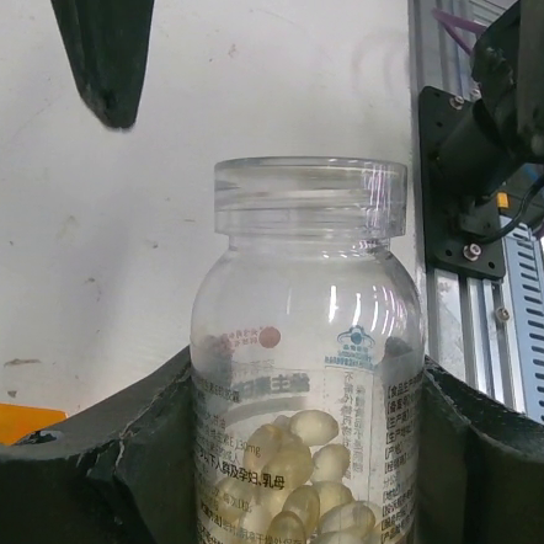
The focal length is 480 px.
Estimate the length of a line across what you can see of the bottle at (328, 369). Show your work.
Real size ≈ 4.7 cm
Edge pixels: (193, 369), (421, 369)
Apparent size = 421 − 193 = 228 px
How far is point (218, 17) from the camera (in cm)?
40.8
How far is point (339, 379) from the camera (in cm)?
8.6
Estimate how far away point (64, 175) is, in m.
0.298
